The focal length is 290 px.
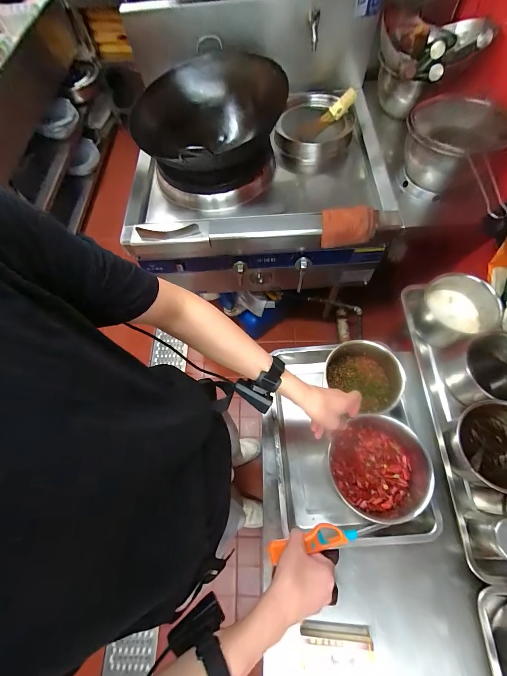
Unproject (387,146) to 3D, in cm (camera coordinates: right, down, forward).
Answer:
(54.8, -78.6, 118.3)

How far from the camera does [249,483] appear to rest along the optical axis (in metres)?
1.339

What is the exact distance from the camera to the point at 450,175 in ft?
2.811

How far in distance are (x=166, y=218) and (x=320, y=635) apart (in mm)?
1203

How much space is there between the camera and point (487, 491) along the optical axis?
62.5 cm

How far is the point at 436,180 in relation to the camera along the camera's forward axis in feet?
2.917

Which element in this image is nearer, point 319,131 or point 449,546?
point 449,546

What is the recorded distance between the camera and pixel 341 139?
1047mm

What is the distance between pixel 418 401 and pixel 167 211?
1026 mm

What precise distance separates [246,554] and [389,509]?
95.3 cm

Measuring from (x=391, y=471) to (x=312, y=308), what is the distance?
941 mm

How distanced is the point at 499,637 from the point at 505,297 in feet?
2.106

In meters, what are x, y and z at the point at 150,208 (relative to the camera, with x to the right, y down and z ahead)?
(-0.393, -0.494, 1.100)

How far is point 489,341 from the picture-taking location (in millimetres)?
661

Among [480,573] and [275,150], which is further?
[275,150]

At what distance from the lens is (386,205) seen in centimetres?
103.9

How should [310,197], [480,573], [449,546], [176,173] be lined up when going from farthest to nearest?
[310,197] → [176,173] → [449,546] → [480,573]

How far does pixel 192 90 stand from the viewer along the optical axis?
1012mm

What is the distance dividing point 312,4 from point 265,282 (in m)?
0.854

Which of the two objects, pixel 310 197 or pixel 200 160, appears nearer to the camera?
pixel 200 160

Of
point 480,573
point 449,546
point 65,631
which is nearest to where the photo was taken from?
point 65,631

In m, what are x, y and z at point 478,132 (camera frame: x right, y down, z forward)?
(0.697, -0.634, 0.891)

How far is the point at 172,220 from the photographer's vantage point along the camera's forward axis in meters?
1.067
